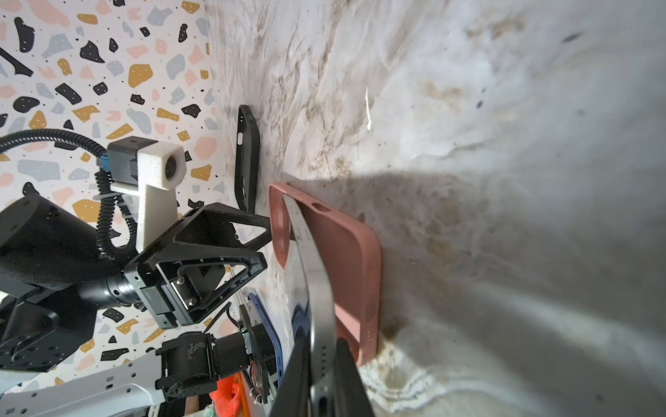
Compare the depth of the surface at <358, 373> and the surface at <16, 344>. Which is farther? the surface at <16, 344>
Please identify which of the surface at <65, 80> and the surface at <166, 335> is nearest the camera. the surface at <65, 80>
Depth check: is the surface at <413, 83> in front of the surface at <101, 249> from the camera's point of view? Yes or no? yes
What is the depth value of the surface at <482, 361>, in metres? 0.089 m
